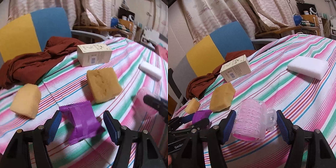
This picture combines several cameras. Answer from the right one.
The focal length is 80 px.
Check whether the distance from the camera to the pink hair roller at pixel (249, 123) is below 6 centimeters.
no
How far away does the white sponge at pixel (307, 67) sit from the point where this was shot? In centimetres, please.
13.8
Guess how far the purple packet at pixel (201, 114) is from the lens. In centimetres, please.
16.0
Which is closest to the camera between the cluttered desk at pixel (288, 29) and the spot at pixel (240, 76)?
spot at pixel (240, 76)
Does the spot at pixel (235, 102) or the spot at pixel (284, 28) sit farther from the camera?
spot at pixel (284, 28)
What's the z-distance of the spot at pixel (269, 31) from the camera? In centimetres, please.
88.3
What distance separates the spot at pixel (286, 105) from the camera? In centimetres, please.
12.6
